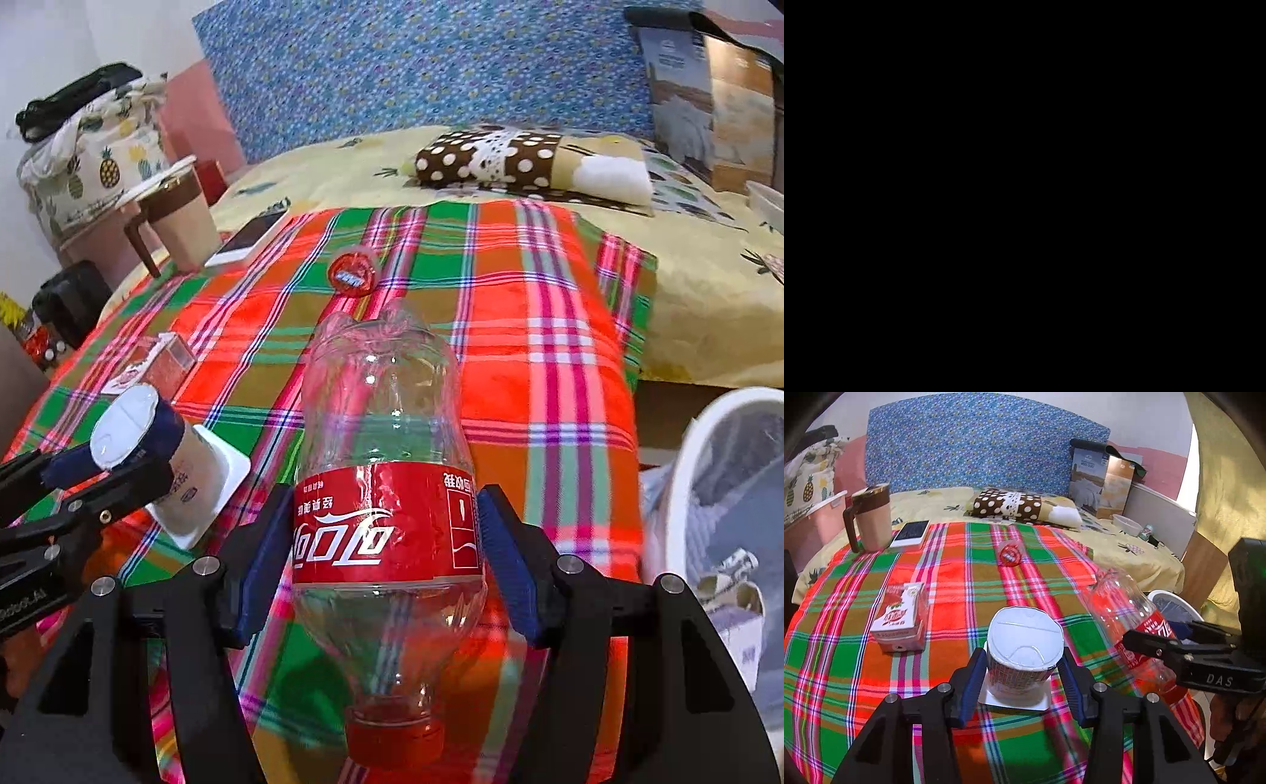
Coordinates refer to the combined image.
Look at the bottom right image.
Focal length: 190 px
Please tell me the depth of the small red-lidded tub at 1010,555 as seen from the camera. roughly 29.2 cm
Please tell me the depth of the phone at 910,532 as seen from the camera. roughly 32.7 cm
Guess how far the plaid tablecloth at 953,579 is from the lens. roughly 24.9 cm
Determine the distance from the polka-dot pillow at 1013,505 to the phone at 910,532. roughly 47.4 cm
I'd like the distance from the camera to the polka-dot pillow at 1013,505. roughly 67.9 cm
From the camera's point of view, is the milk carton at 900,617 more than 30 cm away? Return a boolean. false
